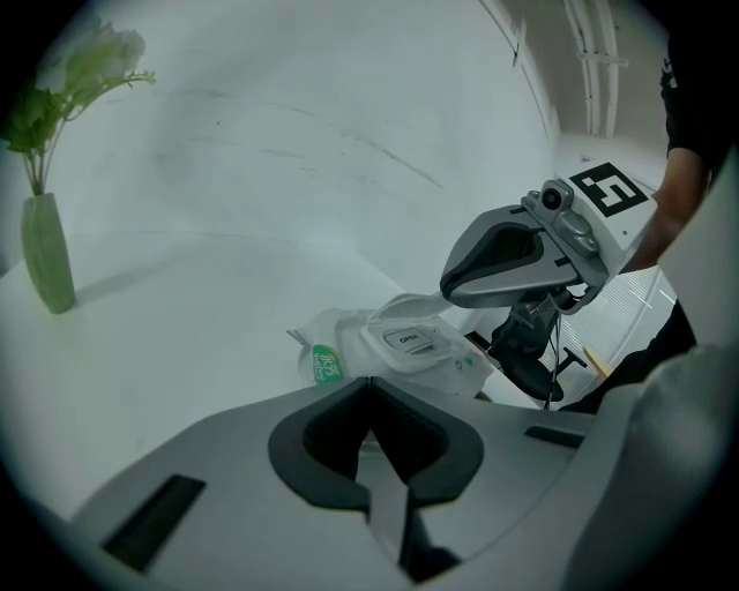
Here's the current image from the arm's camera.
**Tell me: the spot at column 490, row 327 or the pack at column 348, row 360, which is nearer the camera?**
The pack at column 348, row 360.

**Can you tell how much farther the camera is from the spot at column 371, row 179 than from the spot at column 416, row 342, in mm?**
About 313mm.

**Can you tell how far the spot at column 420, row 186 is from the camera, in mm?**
About 571mm.

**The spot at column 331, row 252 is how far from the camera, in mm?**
About 482mm.

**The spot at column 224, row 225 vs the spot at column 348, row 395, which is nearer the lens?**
The spot at column 348, row 395.

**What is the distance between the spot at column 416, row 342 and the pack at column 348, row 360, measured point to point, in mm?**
About 67mm.

